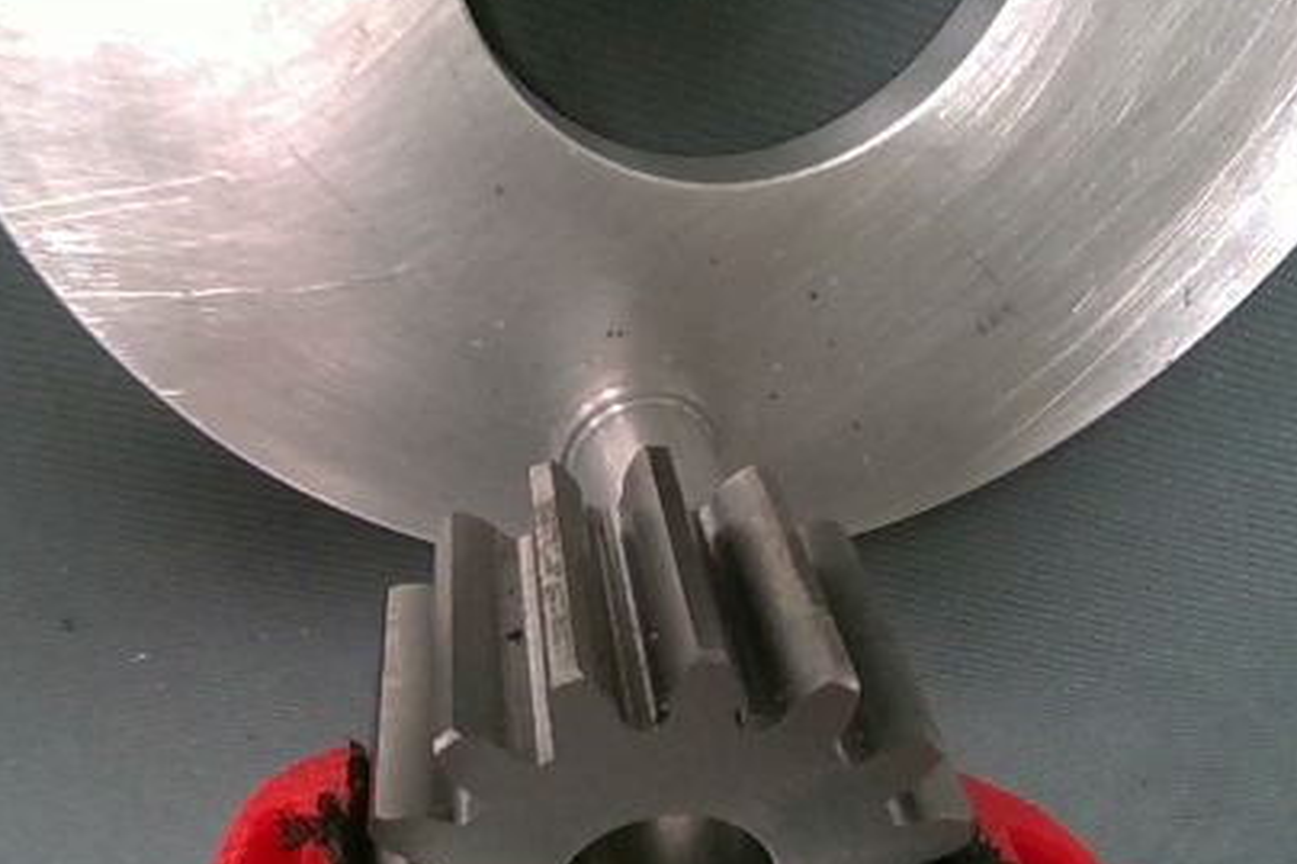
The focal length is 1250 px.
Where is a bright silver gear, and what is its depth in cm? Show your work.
Pixel: (672, 798)
Opposite edges: (377, 751), (942, 762)
Apparent span = sqrt((942 - 377)^2 + (762 - 751)^2) = 565 px
True span ≈ 3.7 cm
Distance from the camera = focal length * true span / apparent span = 1250 * 3.7 / 565 = 8.2 cm
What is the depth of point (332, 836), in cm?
8.3
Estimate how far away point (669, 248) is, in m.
0.113
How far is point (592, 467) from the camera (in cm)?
11.8
